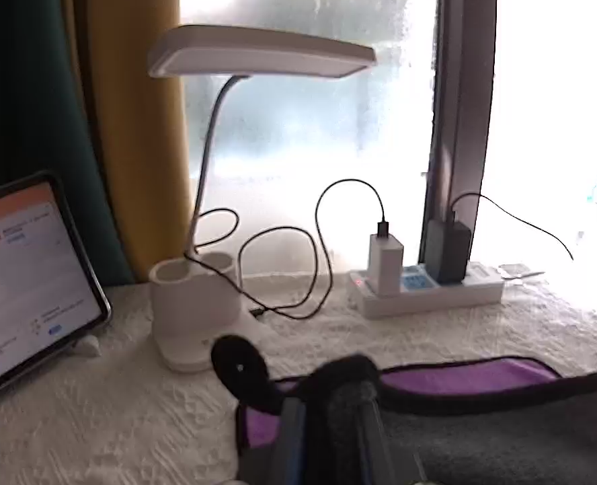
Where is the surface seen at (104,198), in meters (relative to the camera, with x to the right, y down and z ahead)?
(-0.214, -0.055, 0.419)

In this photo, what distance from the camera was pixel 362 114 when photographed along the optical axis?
0.593 metres

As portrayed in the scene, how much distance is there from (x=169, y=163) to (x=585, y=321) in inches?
20.49

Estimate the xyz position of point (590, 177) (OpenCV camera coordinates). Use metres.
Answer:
(0.442, -0.120, 0.513)

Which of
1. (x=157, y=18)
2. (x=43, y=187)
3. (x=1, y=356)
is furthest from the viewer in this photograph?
(x=43, y=187)

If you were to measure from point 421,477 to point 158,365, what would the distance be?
0.328m

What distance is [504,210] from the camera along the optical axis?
2.143 ft

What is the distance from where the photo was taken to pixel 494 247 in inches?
25.83

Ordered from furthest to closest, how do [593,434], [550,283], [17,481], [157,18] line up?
1. [550,283]
2. [157,18]
3. [17,481]
4. [593,434]

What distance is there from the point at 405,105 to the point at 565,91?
0.311 metres

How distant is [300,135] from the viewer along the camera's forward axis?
0.591 metres

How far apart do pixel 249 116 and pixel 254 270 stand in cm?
22.0

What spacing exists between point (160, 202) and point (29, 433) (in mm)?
271

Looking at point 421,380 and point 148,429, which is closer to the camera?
point 148,429

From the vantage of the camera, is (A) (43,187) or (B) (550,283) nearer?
(A) (43,187)

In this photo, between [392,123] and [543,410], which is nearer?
[543,410]

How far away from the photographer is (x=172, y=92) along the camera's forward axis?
390mm

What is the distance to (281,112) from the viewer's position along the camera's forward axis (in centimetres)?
57.2

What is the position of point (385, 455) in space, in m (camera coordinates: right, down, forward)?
(0.019, 0.047, 0.081)

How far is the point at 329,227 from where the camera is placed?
652 mm

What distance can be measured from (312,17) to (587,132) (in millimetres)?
541

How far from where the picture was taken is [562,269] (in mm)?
548

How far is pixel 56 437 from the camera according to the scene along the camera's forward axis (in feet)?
0.859
